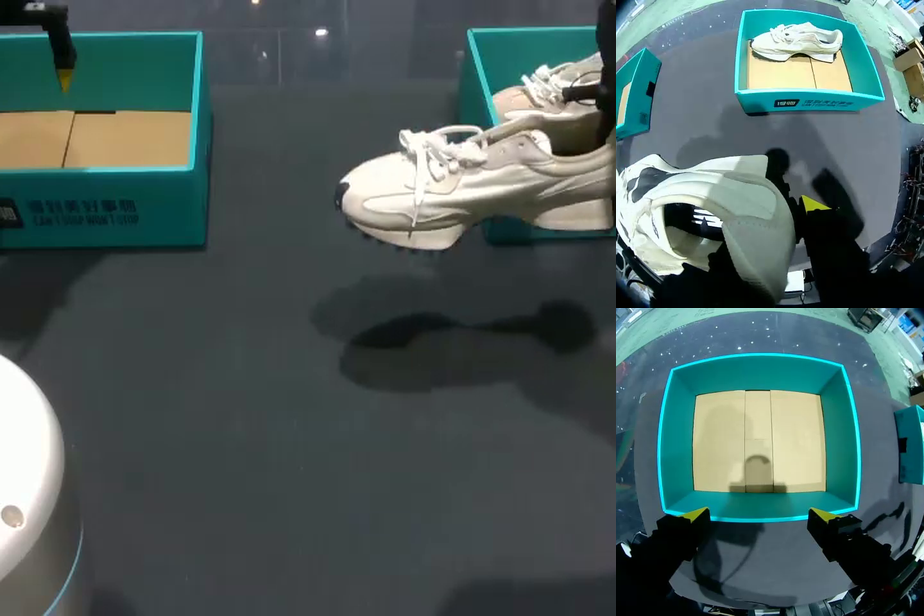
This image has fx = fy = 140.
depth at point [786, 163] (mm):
380
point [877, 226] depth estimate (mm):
401
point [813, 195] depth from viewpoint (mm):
386
